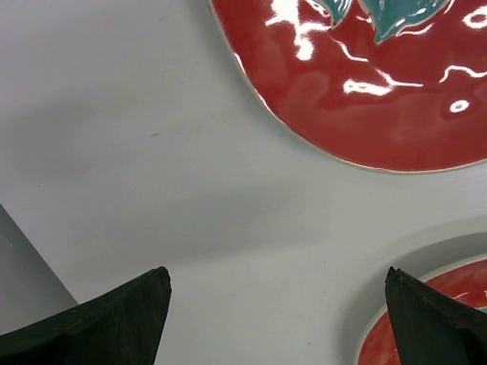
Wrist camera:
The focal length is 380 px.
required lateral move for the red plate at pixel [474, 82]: right
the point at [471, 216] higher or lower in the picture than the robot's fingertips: higher
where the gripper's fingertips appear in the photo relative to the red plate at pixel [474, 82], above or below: below
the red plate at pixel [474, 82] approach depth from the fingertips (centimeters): 10.3
